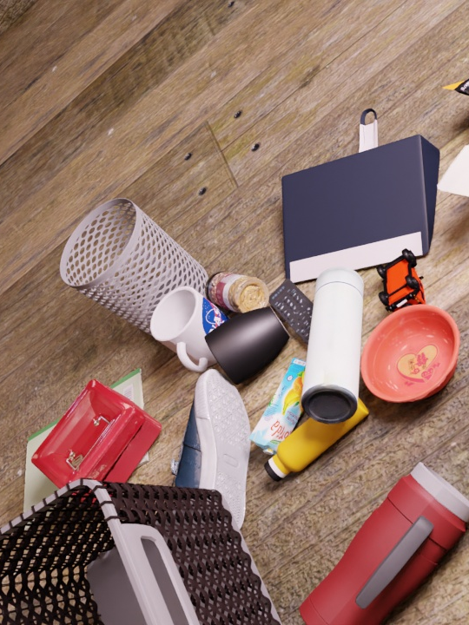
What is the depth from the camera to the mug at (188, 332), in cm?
117.9
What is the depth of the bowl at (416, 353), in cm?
95.6
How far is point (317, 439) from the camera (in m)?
0.966
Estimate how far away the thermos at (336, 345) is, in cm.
99.5
